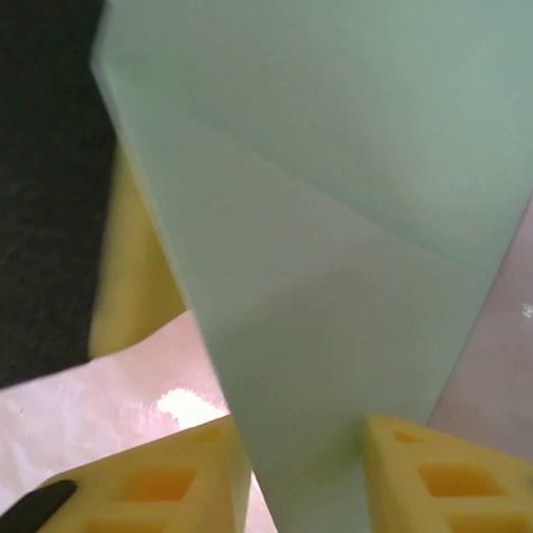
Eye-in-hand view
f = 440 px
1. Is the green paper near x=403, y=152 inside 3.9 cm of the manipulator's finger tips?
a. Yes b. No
b. No
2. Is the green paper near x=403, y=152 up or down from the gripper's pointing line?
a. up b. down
a. up
